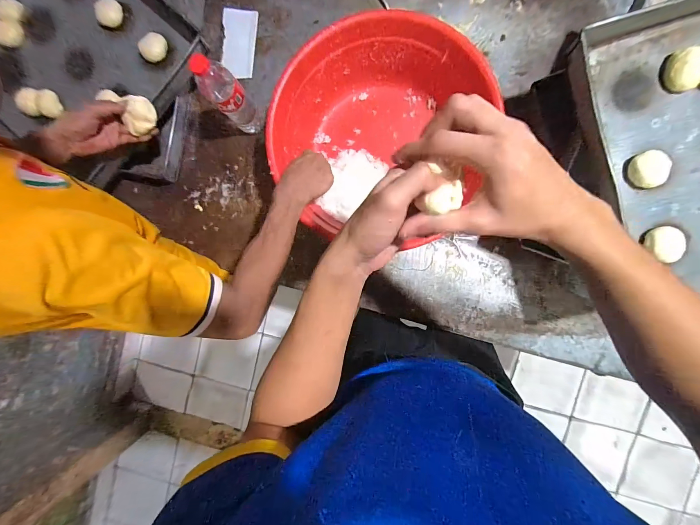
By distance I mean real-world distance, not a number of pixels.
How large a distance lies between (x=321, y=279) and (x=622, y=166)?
54.5 centimetres

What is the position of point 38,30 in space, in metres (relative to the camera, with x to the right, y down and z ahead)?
(-0.737, -0.549, 0.732)

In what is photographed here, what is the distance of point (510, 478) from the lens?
9.91 inches

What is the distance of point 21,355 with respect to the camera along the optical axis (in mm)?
1059

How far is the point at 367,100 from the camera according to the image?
0.712 meters

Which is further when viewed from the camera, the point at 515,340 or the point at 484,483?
the point at 515,340

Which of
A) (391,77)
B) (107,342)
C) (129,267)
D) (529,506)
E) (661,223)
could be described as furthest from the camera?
(107,342)

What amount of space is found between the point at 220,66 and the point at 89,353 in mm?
1408

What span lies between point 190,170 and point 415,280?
0.603 metres

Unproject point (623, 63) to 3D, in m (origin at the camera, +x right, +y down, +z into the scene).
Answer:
(0.447, -0.325, 0.507)

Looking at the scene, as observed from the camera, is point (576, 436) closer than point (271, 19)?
No

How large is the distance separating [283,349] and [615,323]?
324mm

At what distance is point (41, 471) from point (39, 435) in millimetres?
140

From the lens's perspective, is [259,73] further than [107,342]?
No

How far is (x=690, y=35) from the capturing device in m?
0.507

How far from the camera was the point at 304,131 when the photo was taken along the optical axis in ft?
2.247

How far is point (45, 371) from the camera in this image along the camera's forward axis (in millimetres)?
1193

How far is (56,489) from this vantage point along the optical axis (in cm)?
123.6

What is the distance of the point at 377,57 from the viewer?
2.108 feet

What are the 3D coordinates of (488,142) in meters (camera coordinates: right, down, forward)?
(0.105, -0.091, 0.233)

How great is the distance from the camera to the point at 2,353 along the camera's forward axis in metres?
0.999

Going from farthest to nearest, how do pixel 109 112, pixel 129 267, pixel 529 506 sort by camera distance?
pixel 109 112
pixel 129 267
pixel 529 506

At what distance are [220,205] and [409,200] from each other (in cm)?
62.6
